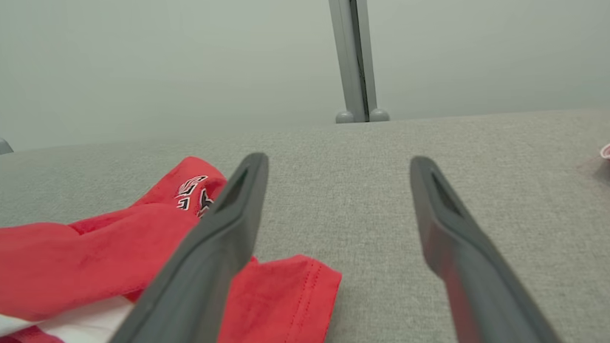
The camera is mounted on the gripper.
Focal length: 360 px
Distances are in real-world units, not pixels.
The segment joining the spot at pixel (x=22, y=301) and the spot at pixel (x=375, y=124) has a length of 348 millimeters.
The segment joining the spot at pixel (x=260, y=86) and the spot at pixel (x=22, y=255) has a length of 589 millimeters.
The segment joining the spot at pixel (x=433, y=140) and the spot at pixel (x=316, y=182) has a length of 135 millimeters.
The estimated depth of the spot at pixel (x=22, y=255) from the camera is 219 millimeters.
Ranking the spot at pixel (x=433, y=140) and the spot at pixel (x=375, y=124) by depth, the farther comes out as the spot at pixel (x=375, y=124).
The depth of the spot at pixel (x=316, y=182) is 336 millimeters.
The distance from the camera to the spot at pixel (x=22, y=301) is 199 millimeters.
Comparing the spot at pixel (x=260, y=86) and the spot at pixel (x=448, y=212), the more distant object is the spot at pixel (x=260, y=86).
